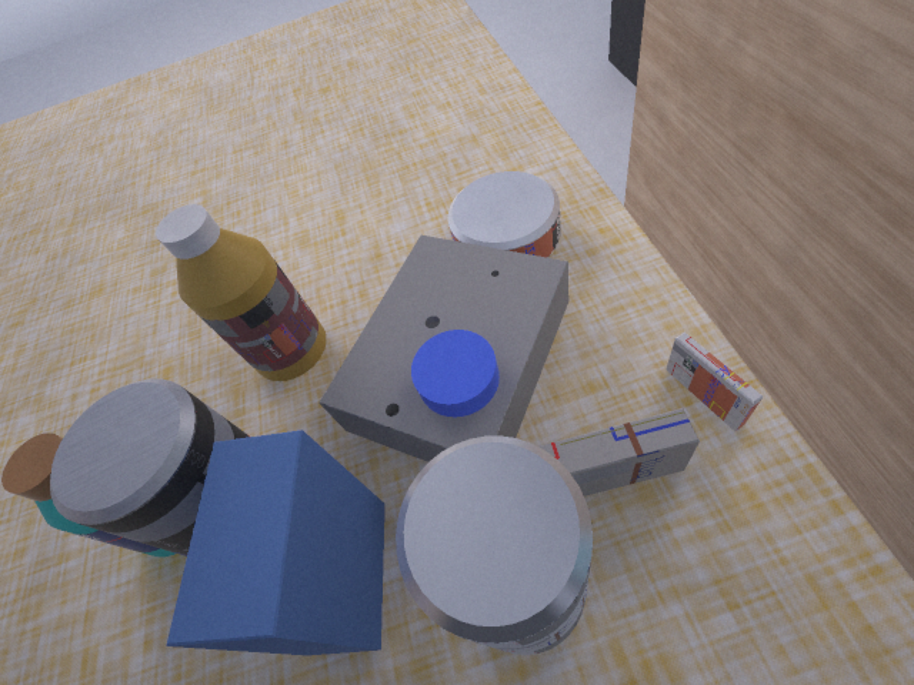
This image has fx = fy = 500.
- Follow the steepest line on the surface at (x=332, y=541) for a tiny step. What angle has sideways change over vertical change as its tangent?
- Approx. 0°
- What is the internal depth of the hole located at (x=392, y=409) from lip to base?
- Approx. 1 cm
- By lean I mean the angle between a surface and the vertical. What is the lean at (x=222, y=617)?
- Approx. 90°
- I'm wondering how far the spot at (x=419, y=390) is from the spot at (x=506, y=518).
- Approx. 12 cm
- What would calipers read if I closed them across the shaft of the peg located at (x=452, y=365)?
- Approx. 5 cm
